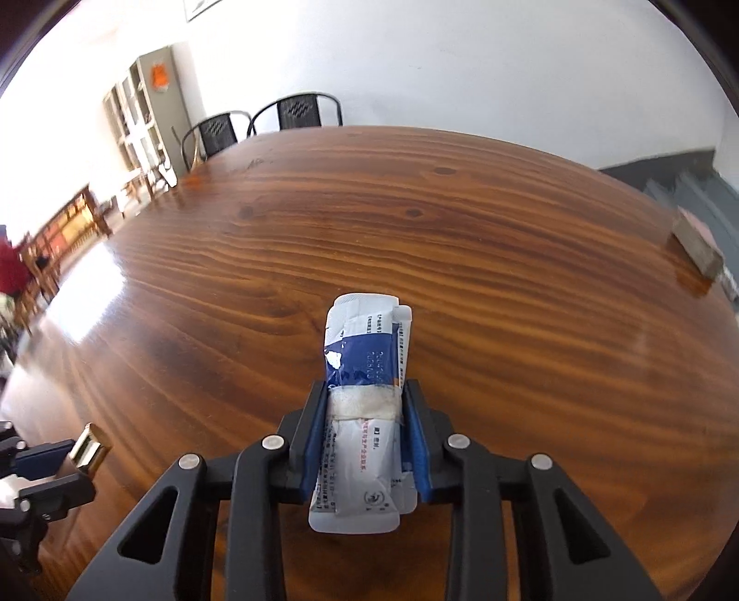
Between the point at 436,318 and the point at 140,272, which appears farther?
the point at 140,272

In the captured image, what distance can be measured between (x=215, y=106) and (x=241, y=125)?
1.672 feet

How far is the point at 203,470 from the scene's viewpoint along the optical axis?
0.06 metres

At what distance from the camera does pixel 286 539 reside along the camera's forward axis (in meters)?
0.09

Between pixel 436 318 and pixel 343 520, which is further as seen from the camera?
pixel 436 318

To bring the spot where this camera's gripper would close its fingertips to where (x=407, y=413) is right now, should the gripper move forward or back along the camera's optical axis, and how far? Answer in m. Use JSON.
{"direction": "back", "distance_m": 0.033}

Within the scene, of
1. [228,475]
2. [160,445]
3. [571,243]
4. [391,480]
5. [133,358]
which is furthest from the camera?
[571,243]

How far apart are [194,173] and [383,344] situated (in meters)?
0.56

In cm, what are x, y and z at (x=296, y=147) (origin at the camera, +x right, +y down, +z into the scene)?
(-11.7, -29.2, 42.2)

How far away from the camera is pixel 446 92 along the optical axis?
116.5 cm

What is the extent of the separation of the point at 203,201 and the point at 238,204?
8.1 centimetres

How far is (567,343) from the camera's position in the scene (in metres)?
0.14

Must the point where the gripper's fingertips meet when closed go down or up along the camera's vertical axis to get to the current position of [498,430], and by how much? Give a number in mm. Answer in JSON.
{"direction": "down", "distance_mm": 19}

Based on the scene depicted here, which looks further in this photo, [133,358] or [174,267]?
[174,267]

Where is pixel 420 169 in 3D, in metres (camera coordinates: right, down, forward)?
(0.068, -0.176, 0.307)

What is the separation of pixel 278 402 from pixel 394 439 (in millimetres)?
74

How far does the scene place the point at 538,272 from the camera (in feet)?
0.60

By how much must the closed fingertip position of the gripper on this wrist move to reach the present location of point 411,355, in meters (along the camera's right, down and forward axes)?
(0.024, -0.015, 0.022)

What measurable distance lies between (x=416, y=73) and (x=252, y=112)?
52.96 inches

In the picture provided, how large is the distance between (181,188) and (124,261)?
20.0cm

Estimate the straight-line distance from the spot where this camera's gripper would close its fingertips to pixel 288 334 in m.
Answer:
0.07

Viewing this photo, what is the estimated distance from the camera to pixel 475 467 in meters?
0.06

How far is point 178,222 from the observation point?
300 millimetres

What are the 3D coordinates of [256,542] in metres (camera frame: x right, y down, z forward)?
(-0.022, 0.045, 0.040)

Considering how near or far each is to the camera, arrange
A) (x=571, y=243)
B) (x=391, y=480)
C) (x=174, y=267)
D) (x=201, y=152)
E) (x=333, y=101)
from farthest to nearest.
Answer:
(x=201, y=152) > (x=333, y=101) > (x=174, y=267) > (x=571, y=243) > (x=391, y=480)

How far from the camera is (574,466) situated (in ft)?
0.32

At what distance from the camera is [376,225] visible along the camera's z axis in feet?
0.76
